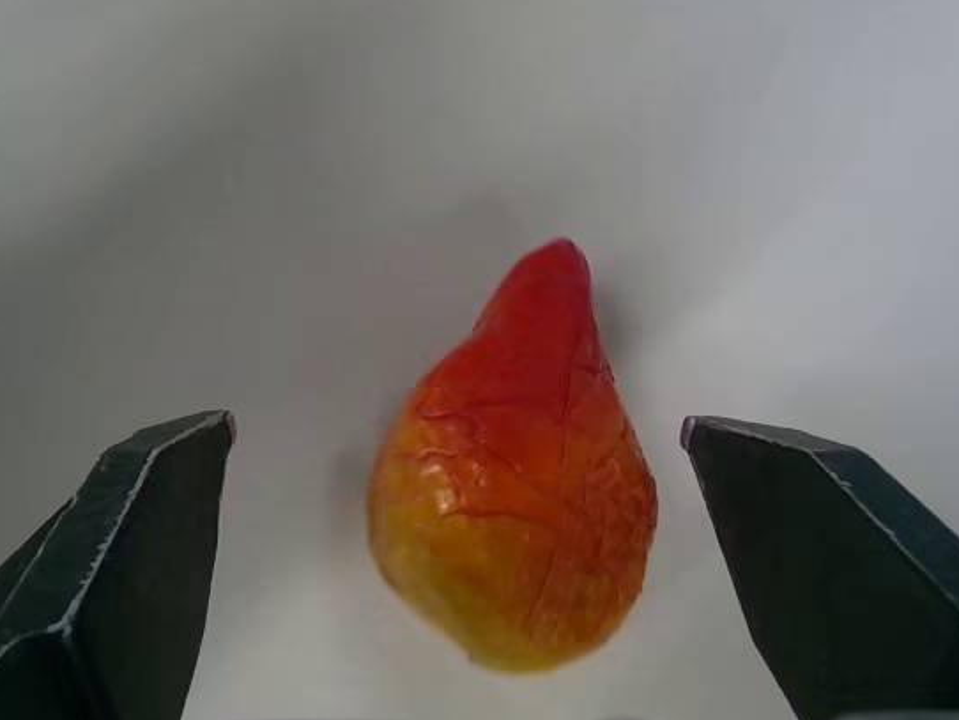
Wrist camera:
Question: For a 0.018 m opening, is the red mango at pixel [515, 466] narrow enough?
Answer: no

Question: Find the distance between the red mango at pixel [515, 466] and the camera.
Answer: 3.9 in

